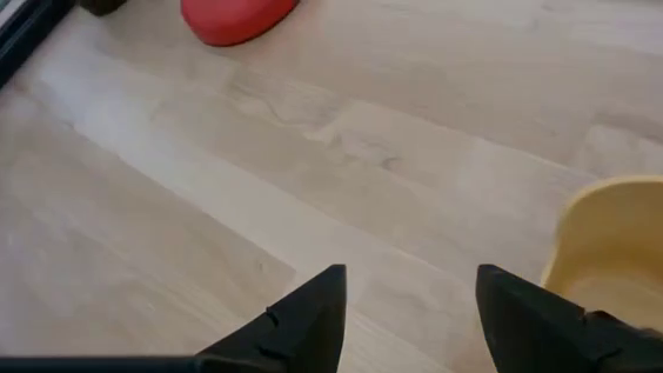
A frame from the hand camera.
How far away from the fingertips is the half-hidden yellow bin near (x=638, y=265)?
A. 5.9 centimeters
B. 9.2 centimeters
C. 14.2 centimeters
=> C. 14.2 centimeters
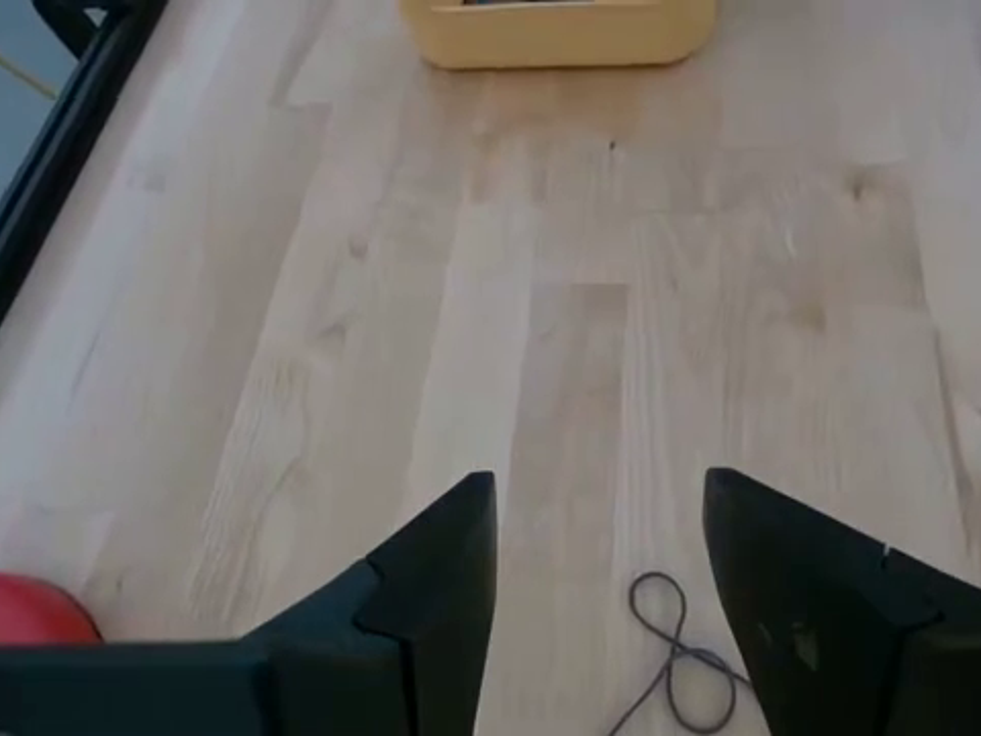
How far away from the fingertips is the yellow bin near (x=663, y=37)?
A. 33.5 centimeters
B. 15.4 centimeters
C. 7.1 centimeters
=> A. 33.5 centimeters
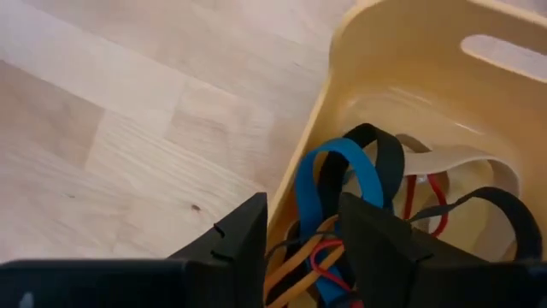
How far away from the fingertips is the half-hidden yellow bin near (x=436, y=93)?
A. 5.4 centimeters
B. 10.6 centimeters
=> B. 10.6 centimeters
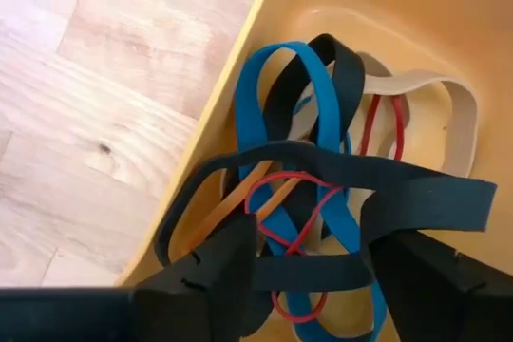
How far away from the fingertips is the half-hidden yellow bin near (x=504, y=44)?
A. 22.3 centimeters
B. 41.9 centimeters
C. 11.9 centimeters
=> C. 11.9 centimeters
